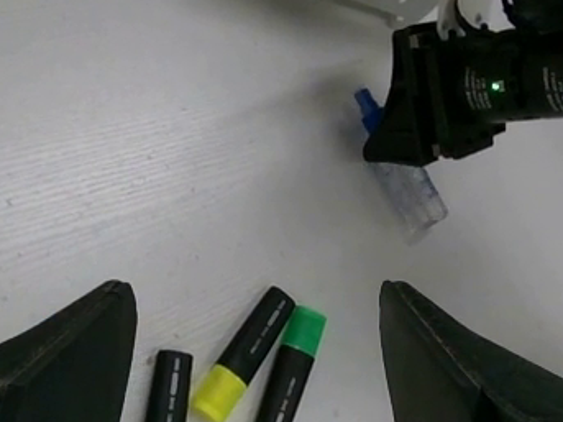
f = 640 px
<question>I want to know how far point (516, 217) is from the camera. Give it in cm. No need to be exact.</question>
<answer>61</answer>
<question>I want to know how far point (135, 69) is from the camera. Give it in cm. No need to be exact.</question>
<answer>48</answer>
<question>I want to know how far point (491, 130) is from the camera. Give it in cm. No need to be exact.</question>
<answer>47</answer>
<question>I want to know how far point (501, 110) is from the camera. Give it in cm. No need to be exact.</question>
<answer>43</answer>
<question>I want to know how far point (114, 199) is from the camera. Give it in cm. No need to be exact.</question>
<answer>44</answer>
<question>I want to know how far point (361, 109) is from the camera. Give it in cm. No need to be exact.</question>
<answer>54</answer>
